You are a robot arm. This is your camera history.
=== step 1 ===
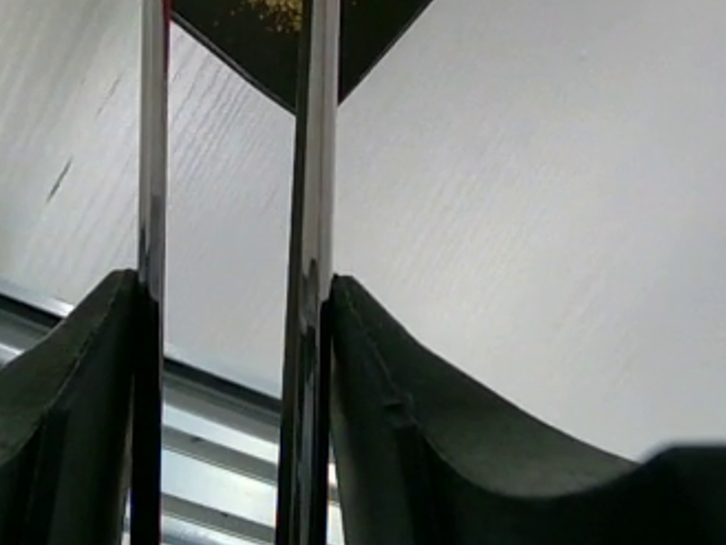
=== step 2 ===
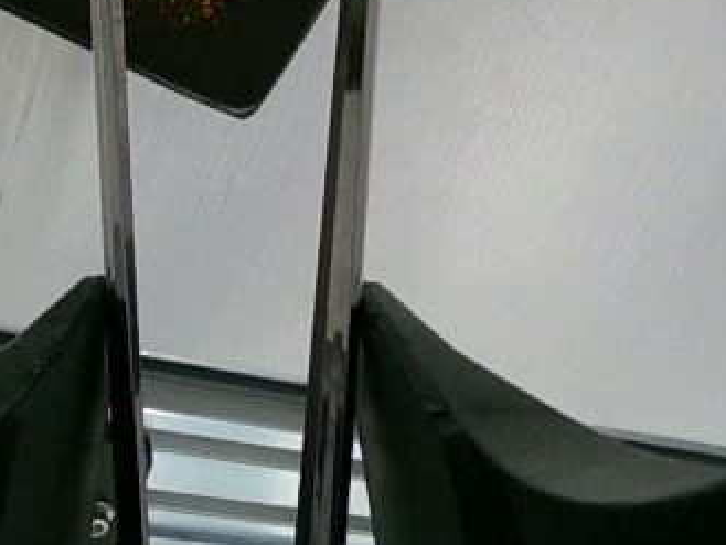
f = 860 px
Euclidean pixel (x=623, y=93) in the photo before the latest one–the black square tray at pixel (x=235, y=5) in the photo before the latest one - 153 mm.
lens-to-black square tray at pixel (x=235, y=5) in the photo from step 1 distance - 249 mm.
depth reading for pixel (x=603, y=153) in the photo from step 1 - 333 mm.
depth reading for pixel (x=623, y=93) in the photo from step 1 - 324 mm.
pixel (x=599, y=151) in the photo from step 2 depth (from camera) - 305 mm.
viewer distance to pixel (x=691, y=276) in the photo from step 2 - 349 mm.
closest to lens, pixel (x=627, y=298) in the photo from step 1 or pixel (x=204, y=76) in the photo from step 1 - Pixel (x=204, y=76) in the photo from step 1.
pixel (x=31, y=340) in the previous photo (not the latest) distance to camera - 297 mm.
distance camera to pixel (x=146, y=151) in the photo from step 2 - 258 mm.
